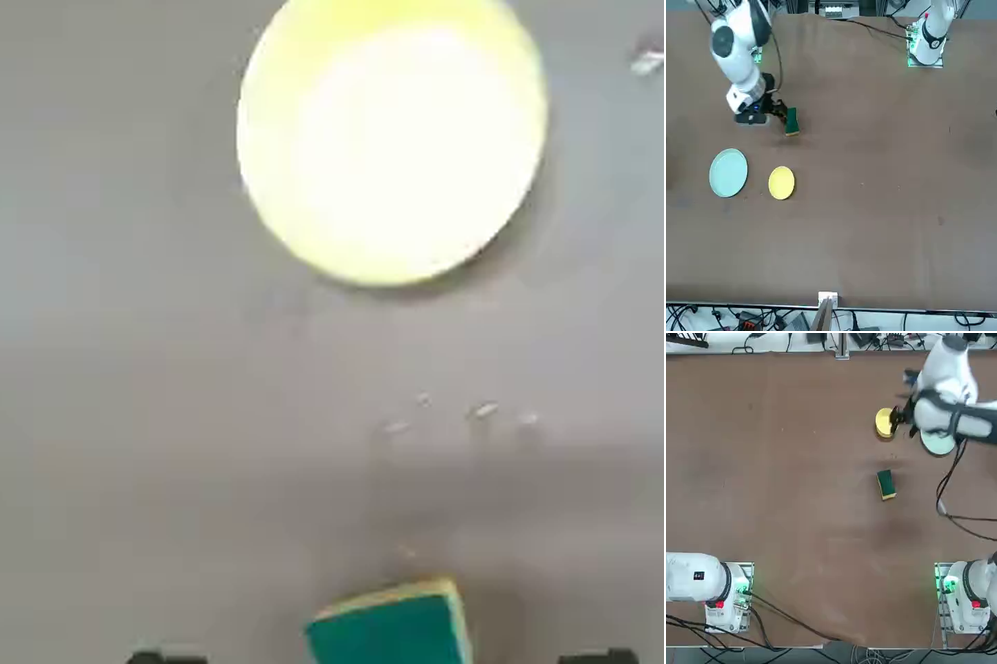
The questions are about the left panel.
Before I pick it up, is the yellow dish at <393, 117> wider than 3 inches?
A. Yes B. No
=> A
